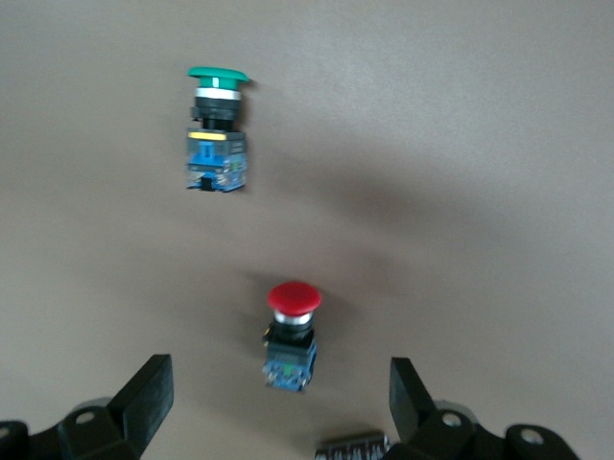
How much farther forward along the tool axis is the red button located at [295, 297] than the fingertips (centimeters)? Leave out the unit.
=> 10.7
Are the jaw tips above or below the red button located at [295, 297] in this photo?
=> below
